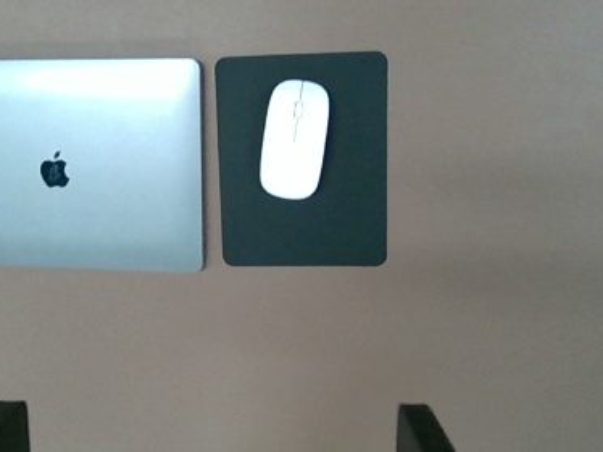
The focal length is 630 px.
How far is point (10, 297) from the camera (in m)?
0.672
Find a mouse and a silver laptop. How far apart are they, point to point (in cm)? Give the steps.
Mouse: pixel (299, 105), depth ≈ 59.3 cm
Silver laptop: pixel (55, 162), depth ≈ 63.0 cm
Gap across the image ≈ 24.8 cm
Depth gap = 63.0 - 59.3 = 3.7 cm
Straight-line distance = √(gap across the image² + depth gap²) = √(24.8² + 3.7²) = 25.1 cm
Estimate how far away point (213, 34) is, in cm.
60.2
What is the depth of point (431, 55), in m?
0.585
